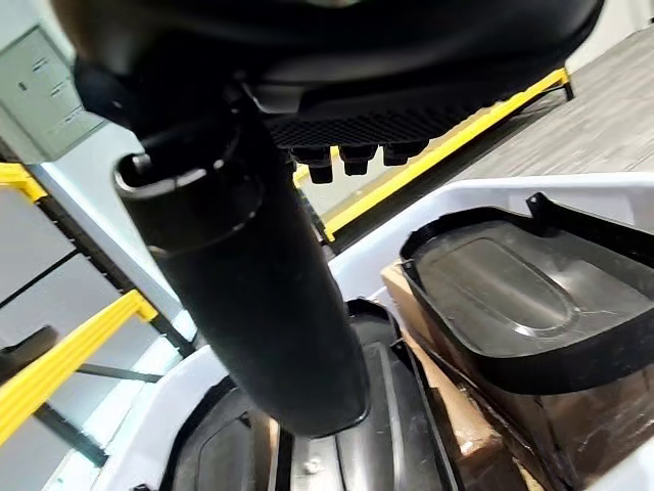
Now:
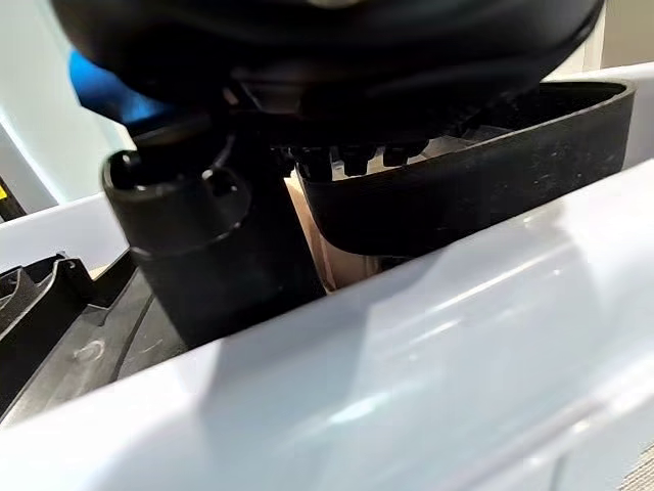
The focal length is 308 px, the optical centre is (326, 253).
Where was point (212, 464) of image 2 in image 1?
out of view
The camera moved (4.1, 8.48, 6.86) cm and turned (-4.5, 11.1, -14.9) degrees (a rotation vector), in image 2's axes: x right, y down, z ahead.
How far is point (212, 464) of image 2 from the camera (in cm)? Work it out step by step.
Match in image 1: out of view, so can't triangulate
Estimated depth ~ 4.9 cm
